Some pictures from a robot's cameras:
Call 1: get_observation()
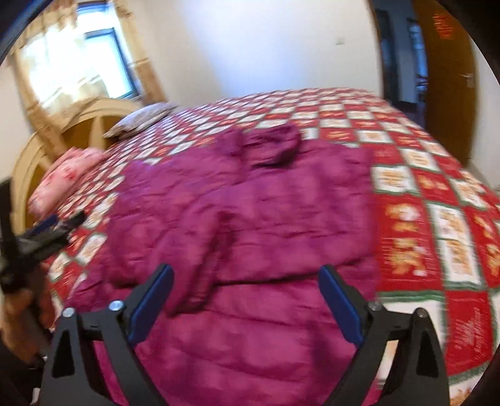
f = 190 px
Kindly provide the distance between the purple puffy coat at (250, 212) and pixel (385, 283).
178 mm
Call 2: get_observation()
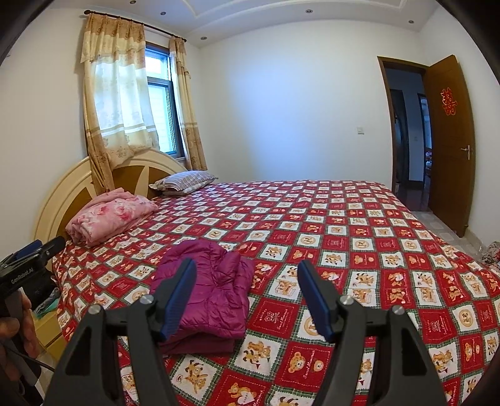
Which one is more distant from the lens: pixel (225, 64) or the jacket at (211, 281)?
pixel (225, 64)
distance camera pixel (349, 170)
2104 mm
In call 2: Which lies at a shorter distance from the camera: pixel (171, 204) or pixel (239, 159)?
pixel (171, 204)
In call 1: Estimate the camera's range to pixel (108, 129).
1246 mm
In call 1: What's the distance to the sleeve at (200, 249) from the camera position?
196 mm
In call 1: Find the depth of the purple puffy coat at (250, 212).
235 mm
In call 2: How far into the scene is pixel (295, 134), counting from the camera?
2202 mm
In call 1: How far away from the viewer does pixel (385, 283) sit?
144 mm
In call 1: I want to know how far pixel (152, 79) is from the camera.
1496 mm
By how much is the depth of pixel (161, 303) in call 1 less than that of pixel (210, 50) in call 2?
2002 mm
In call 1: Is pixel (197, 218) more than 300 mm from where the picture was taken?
nope
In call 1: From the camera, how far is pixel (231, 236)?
219 mm
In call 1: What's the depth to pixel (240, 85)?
1855 mm
